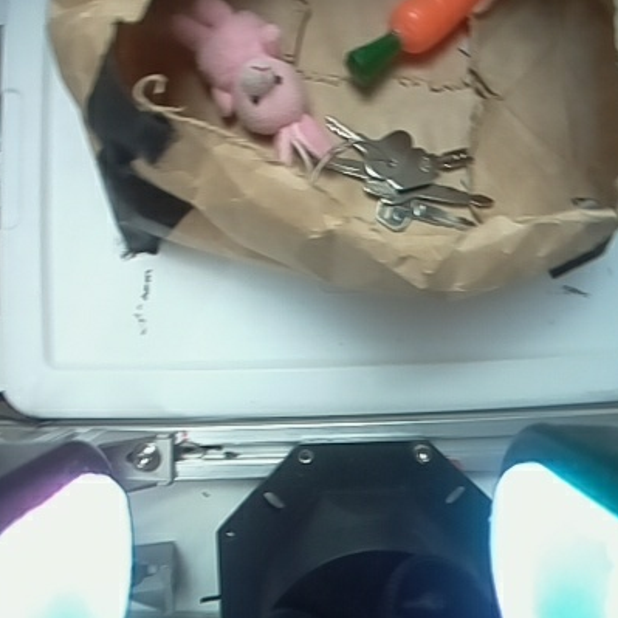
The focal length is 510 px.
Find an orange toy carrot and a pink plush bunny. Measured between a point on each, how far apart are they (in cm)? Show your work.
Orange toy carrot: pixel (436, 10), depth ≈ 26.8 cm
Pink plush bunny: pixel (257, 87), depth ≈ 25.1 cm
Difference across the image ≈ 10.7 cm
Depth difference = 26.8 - 25.1 = 1.7 cm
Total distance = √(difference across the image² + depth difference²) = √(10.7² + 1.7²) = 10.8 cm
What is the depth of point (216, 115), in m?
0.29
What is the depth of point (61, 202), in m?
0.29
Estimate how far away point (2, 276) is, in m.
0.29
